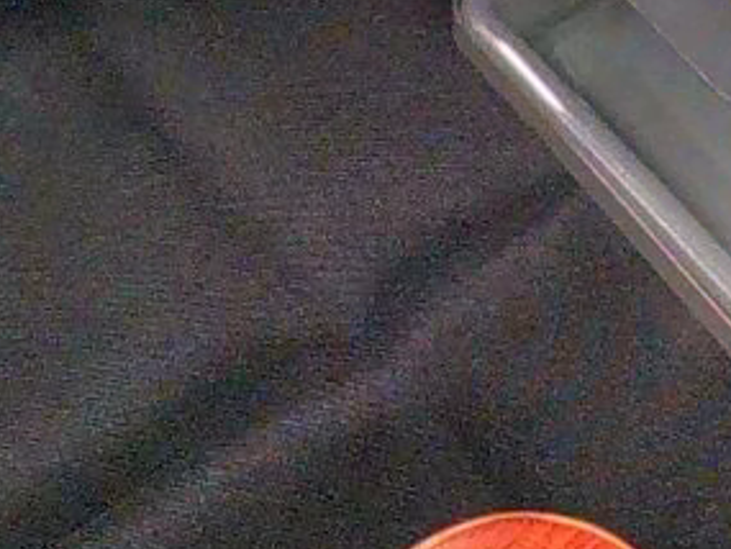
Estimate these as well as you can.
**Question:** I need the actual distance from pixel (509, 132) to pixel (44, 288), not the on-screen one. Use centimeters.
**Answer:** 12 centimeters

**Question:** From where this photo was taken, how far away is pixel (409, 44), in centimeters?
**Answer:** 26 centimeters

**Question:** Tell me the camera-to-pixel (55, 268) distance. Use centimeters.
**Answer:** 24 centimeters

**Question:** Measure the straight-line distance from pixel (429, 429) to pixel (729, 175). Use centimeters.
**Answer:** 9 centimeters

